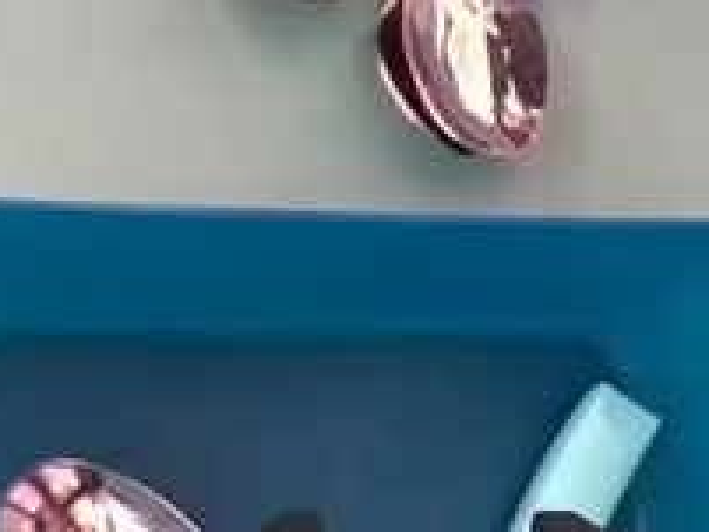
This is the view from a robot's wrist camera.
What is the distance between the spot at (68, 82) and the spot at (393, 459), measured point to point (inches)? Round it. I'd say 4 in.
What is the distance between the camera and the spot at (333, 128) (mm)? The camera is 277 mm from the spot at (333, 128).
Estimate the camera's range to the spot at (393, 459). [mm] It's roughly 262 mm from the lens.
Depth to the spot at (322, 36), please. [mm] It's about 282 mm away.
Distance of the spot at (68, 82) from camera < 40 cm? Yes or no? Yes.
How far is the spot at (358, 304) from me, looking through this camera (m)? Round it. Estimated at 0.25 m.
